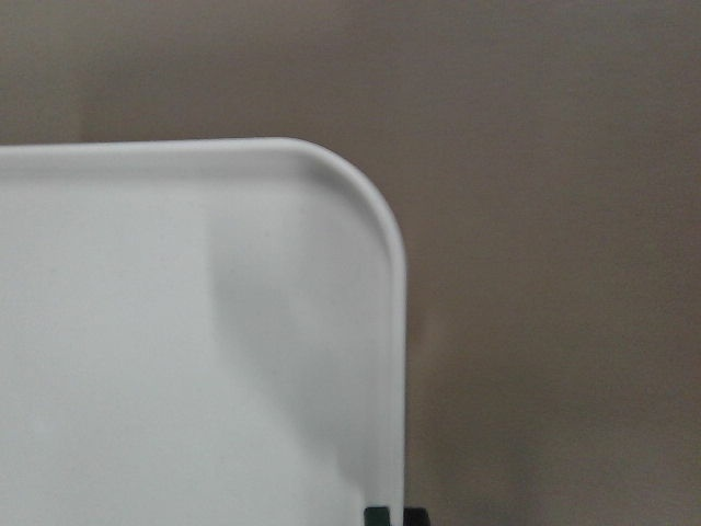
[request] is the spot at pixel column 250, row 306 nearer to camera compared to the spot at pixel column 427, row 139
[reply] yes
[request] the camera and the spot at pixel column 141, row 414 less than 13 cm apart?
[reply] no
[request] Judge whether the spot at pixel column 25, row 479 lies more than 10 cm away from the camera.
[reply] yes
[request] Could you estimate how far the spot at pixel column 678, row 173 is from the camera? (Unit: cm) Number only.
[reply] 18.4
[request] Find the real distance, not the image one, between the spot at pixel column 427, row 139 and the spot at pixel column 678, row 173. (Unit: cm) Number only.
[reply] 9.4
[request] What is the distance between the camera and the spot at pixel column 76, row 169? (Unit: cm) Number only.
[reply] 17.0
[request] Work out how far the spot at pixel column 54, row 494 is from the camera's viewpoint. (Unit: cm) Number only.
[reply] 17.9
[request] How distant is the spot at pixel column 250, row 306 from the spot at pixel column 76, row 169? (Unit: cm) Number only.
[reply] 7.6
